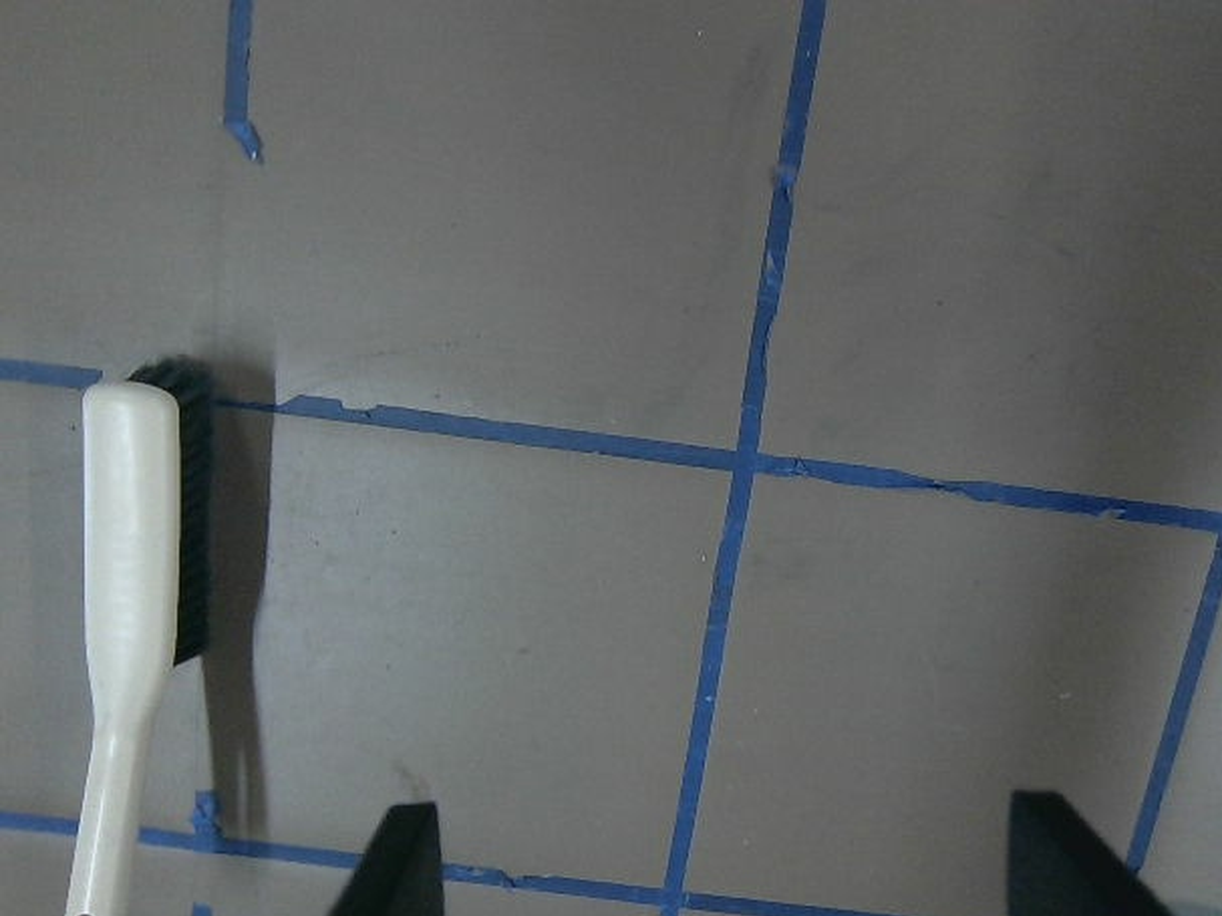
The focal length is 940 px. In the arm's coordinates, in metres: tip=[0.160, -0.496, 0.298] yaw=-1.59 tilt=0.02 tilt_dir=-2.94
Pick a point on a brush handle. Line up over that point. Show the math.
Brush handle: at (131, 417)
Where the gripper would land: (672, 525)
Error right in the picture: about -0.228 m
Error up in the picture: about 0.060 m
Picture right, in the arm's axes = (cos(yaw), sin(yaw)) = (cos(-1.59), sin(-1.59)) = (-0.019, -1.000)
Picture up, in the arm's axes = (-sin(yaw), cos(yaw)) = (1.000, -0.019)
Move = error right * picture right + error up * picture up = -0.228 * (-0.019, -1.000) + 0.060 * (1.000, -0.019) = (0.064, 0.227) m
New position = tip + move = (0.160, -0.496) + (0.064, 0.227) = (0.224, -0.269) m
Distance to move = sqrt(0.064^2 + 0.227^2) = 0.236 m
Lined up before the move (within 0.02 m)? 0.236 >= 0.02, so no
